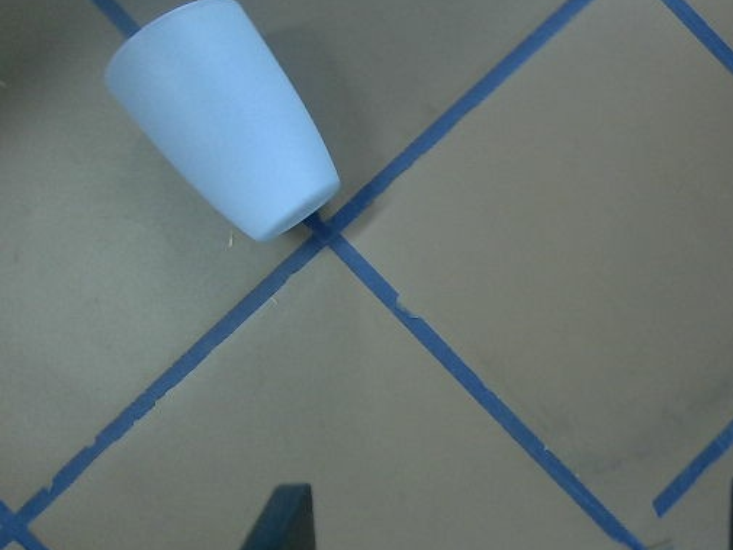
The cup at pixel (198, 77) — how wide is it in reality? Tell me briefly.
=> About 7.0 cm.
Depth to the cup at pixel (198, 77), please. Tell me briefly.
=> 31.6 cm, roughly.
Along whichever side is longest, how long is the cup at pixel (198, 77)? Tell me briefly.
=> Maybe 11.2 cm.
